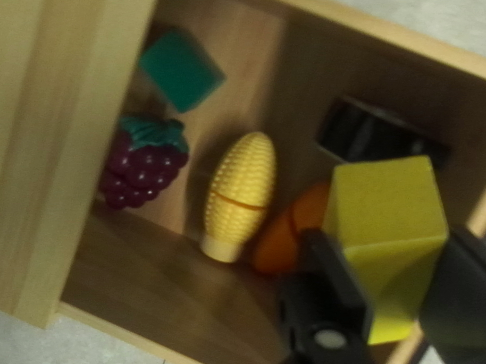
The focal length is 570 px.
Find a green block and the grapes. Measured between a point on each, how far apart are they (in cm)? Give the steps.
Green block: pixel (181, 69), depth: about 29.8 cm
Grapes: pixel (143, 167), depth: about 32.6 cm
Difference across the image: about 5.1 cm
Depth difference = 32.6 - 29.8 = 2.8 cm
Distance = sqrt(difference across the image^2 + depth difference^2) = sqrt(5.1^2 + 2.8^2) = 5.8 cm
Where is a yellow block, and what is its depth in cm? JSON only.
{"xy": [388, 219], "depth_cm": 14.8}
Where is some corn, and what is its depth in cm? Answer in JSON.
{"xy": [240, 191], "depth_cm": 32.0}
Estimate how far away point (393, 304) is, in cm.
15.9
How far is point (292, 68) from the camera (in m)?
0.31
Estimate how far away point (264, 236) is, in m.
0.34
